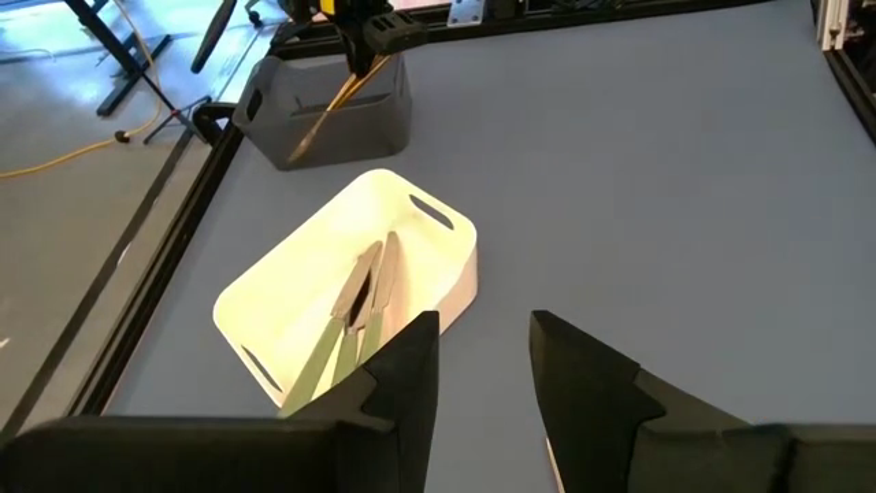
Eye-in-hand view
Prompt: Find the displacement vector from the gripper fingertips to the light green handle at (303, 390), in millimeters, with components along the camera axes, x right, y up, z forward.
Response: (-105, -76, 191)

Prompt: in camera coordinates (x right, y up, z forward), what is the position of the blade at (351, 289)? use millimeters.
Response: (-81, -34, 393)

